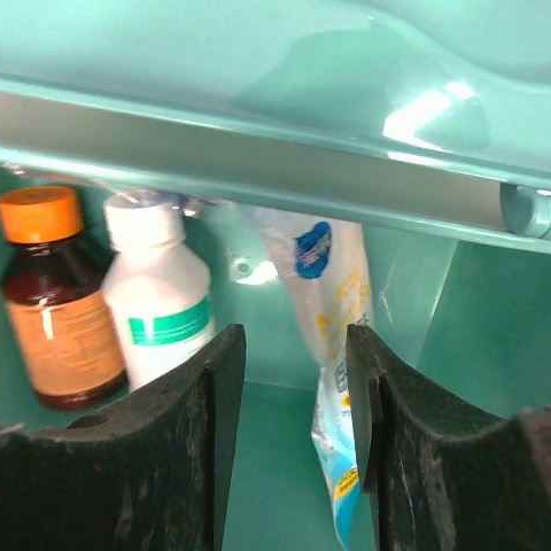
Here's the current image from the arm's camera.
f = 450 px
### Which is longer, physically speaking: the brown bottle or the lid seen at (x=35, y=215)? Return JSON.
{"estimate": "brown bottle"}

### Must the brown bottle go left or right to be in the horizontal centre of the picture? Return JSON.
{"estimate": "right"}

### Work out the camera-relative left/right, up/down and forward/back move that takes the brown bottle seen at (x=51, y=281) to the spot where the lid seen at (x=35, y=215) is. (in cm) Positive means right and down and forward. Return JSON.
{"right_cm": -0.1, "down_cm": -2.7, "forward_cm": -0.9}

